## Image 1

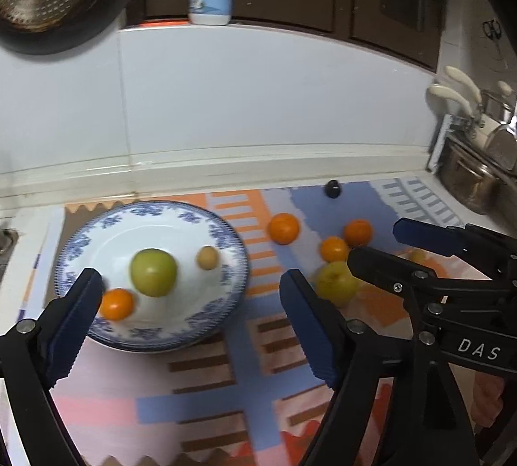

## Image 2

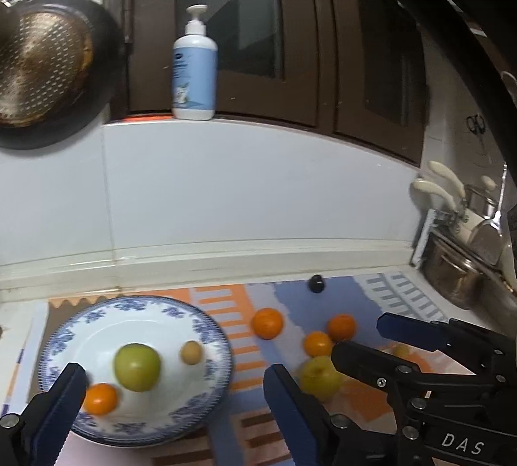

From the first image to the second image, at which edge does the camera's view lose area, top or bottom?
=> bottom
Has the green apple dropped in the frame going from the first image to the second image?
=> yes
